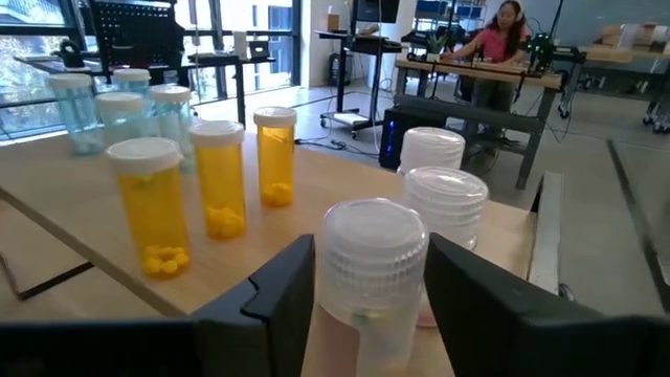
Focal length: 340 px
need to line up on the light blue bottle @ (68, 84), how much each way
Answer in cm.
Shift 22.0 centimeters left and 4.1 centimeters up.

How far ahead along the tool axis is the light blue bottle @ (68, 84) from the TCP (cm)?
17.2 centimeters ahead.

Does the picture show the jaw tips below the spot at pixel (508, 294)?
No.

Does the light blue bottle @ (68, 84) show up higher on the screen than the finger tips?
Yes.

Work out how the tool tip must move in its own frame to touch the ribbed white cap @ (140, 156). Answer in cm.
9.1 centimeters left, 2.1 centimeters up and 3.4 centimeters forward.

